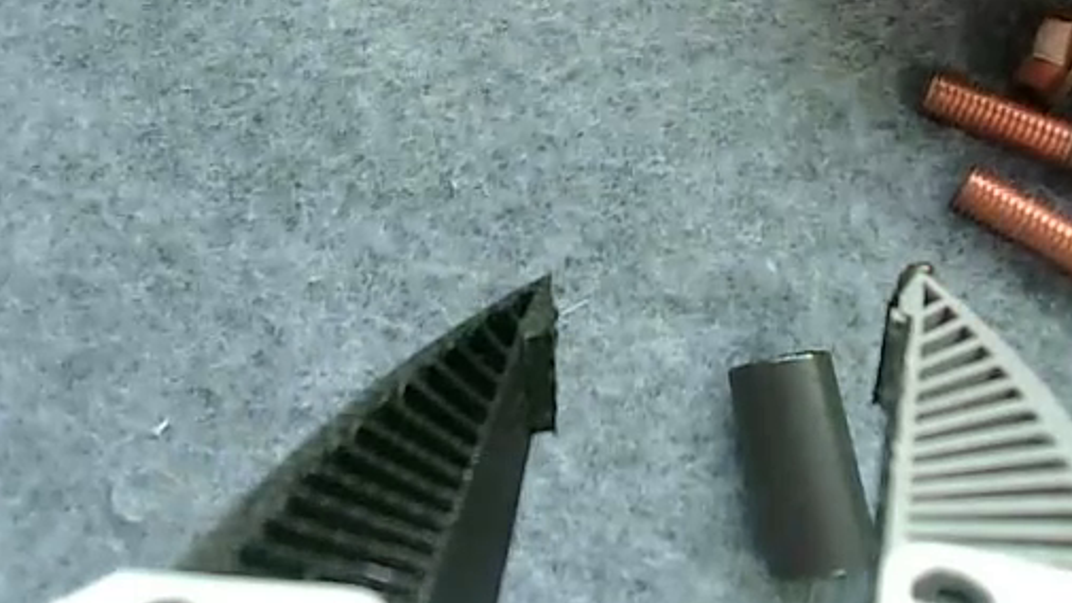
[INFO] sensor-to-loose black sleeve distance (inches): 6.0
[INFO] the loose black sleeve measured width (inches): 0.7
